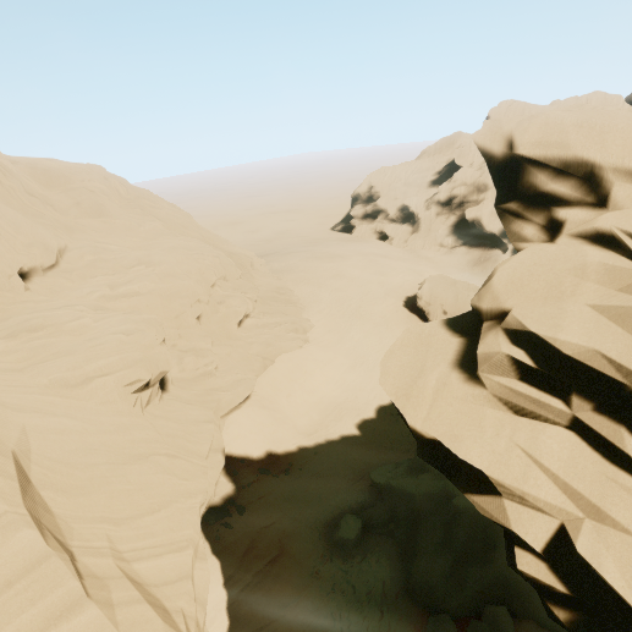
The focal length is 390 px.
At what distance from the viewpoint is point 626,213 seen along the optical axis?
5345 millimetres

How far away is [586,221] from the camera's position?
5.81 m

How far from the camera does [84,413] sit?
1620cm

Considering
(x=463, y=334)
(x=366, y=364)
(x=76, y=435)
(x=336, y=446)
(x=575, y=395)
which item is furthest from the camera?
(x=366, y=364)

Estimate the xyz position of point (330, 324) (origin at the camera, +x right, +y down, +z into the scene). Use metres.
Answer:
(1.77, 0.95, 44.49)

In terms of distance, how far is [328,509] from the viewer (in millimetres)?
22756

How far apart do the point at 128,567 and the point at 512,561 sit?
11254 millimetres

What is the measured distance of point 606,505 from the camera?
398 centimetres

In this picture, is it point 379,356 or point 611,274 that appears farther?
point 379,356

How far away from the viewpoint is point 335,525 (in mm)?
21620

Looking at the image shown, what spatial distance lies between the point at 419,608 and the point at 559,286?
671 inches

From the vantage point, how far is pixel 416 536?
19465mm

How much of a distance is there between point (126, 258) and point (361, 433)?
2182 cm

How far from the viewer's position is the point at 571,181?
19.6 ft

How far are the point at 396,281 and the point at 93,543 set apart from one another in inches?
1969

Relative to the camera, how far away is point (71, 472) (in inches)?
536

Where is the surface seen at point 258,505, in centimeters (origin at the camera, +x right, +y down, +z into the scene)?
(-321, 1078, 2268)

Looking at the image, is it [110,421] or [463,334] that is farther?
[110,421]

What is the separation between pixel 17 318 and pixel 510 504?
21567mm

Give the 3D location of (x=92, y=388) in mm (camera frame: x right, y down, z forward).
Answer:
(-9413, 3037, 17050)

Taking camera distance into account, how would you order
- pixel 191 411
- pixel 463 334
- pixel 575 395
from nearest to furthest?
pixel 575 395 → pixel 463 334 → pixel 191 411

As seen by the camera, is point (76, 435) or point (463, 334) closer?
point (463, 334)

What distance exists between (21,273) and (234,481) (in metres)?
16.7
